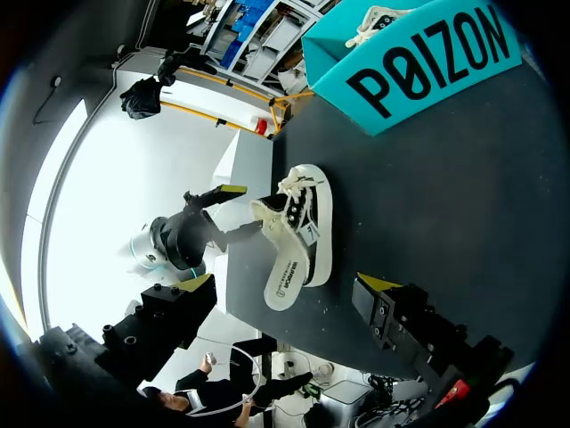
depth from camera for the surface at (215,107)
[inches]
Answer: 80.6 in
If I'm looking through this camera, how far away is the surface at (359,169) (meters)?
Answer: 0.323 m
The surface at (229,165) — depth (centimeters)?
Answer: 78.8 cm
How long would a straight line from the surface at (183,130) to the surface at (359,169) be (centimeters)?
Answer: 210.0 cm
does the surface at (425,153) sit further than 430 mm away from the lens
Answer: No
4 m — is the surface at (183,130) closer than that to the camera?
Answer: Yes
